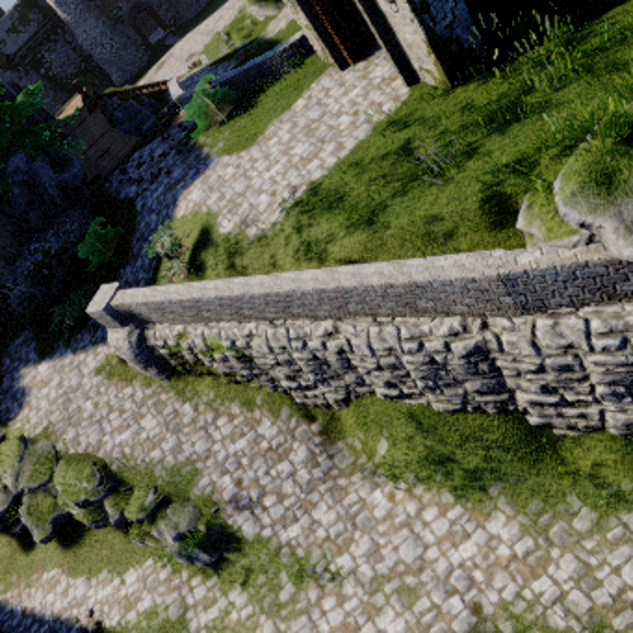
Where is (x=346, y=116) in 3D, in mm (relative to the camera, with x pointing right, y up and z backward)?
(678, 4958, -14840)

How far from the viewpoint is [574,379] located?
9.94 meters

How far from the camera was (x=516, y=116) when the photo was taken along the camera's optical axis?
1105cm

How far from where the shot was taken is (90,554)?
17095 millimetres

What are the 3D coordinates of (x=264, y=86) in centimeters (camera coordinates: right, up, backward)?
(-170, 723, -1860)

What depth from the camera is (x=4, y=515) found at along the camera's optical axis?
18951mm

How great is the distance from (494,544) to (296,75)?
559 inches

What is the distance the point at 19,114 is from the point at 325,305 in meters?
16.9

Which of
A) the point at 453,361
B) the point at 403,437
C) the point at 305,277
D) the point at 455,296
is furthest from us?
the point at 403,437

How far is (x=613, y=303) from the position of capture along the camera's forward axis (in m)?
9.00

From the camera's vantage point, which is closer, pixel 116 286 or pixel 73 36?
pixel 116 286

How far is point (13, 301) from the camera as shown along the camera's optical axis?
22112 millimetres

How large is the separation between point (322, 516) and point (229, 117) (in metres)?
13.0

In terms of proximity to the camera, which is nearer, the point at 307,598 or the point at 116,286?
the point at 307,598

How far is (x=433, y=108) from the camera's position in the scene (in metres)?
12.7

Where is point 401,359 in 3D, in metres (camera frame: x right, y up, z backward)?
(1.57, -0.82, -11.48)

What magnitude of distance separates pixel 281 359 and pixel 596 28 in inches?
348

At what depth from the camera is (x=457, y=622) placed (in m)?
10.8

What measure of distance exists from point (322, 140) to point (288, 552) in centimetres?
982

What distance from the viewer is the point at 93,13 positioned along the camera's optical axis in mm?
50712

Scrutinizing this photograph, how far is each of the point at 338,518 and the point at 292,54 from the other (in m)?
14.0

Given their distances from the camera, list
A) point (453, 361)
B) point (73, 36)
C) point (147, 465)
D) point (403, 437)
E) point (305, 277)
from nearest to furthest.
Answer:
point (453, 361) → point (305, 277) → point (403, 437) → point (147, 465) → point (73, 36)
